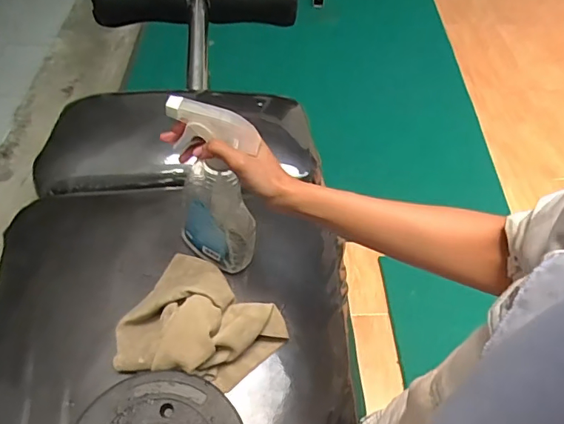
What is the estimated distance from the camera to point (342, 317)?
60.0 cm

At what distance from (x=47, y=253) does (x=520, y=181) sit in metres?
1.557

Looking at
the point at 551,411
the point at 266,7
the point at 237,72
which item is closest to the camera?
the point at 551,411

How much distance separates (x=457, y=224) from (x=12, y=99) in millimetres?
2072

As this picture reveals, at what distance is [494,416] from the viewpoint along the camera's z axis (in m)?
0.166

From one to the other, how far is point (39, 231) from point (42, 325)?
139mm

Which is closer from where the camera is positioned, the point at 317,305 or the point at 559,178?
the point at 317,305

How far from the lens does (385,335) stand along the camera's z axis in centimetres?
128.3

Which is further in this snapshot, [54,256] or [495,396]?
[54,256]

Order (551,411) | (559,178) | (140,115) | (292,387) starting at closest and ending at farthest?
(551,411) < (292,387) < (140,115) < (559,178)

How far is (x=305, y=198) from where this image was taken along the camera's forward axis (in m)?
0.452

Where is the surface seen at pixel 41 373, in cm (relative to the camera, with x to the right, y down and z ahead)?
(-25.9, 17.4, 51.1)

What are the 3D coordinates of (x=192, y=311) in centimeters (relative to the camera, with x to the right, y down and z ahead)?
(-9.3, 10.4, 49.3)

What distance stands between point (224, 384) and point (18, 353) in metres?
0.235

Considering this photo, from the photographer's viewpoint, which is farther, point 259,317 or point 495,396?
point 259,317

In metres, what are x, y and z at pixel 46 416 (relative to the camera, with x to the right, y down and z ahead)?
(-0.241, 0.208, 0.484)

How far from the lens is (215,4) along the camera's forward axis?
45.80 inches

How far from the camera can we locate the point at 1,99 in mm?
1963

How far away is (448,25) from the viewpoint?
6.608 ft

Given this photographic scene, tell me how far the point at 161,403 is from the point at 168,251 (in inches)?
7.36

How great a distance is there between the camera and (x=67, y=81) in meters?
1.626

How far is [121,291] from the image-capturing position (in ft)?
1.853

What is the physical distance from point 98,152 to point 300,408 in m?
0.472
